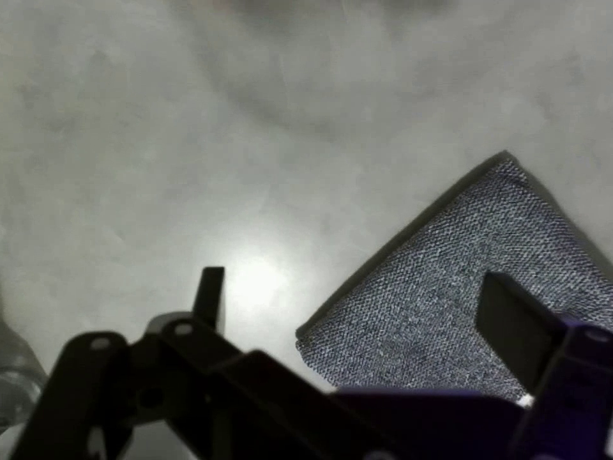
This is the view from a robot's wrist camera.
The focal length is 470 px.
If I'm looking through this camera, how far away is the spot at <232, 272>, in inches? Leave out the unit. 17.0
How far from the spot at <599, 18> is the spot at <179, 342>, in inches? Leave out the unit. 17.2
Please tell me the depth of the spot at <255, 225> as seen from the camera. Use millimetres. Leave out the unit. 423
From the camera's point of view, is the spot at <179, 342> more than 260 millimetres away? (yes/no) No
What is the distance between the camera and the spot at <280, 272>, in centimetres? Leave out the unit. 43.5
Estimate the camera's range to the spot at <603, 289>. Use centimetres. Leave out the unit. 37.8
